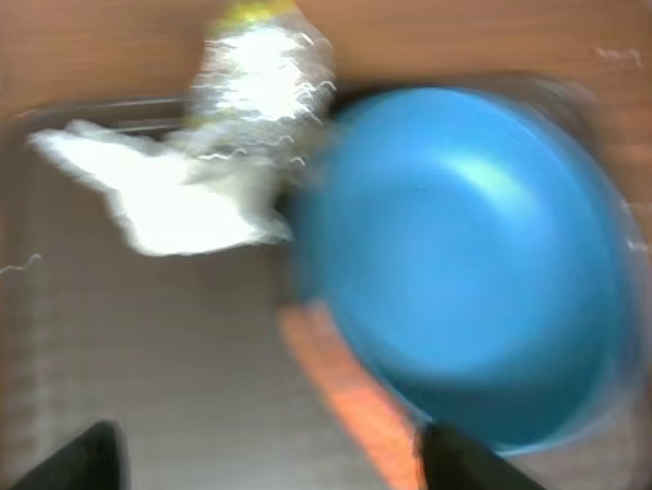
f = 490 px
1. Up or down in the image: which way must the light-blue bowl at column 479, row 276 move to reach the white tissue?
up
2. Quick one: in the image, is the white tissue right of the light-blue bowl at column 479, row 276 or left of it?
left
